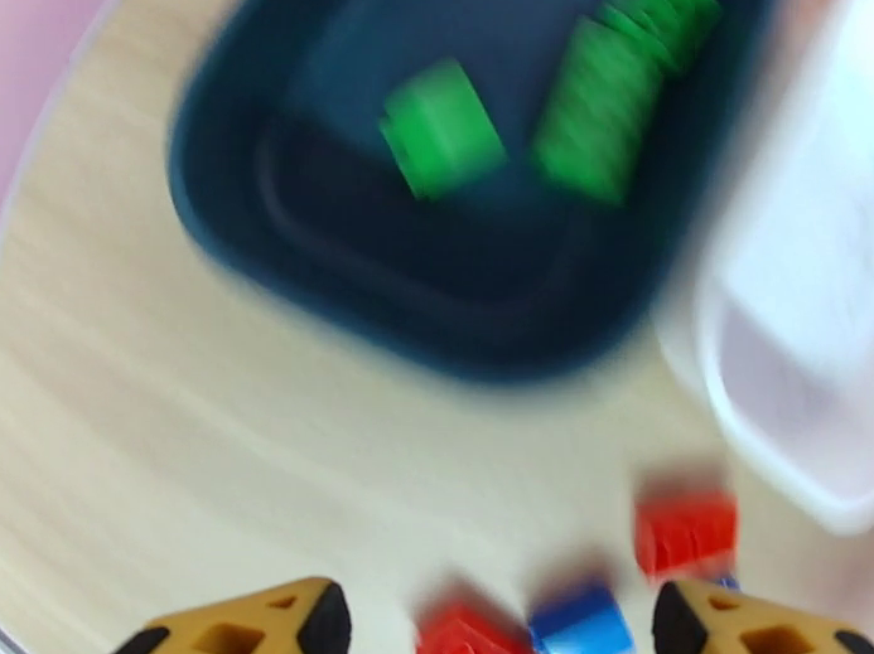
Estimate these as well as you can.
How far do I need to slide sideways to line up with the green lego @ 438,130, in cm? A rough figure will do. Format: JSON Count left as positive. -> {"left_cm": 2}
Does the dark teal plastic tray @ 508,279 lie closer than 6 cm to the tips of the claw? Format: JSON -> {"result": false}
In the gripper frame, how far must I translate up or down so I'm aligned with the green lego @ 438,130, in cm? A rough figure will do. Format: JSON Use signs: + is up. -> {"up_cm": 7}
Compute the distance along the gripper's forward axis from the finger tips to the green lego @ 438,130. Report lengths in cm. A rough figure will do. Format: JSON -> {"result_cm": 12}
